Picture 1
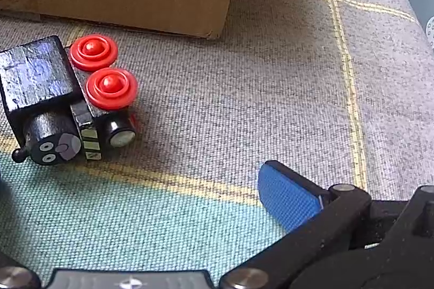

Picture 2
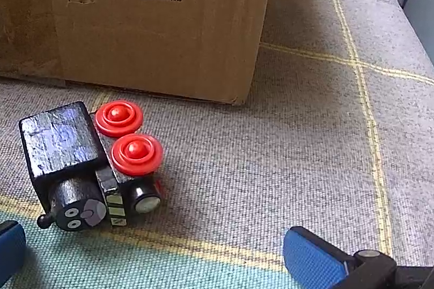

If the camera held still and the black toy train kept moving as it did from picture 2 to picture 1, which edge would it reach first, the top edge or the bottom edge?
The top edge
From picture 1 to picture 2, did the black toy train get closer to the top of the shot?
No
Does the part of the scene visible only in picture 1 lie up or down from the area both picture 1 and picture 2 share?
Down
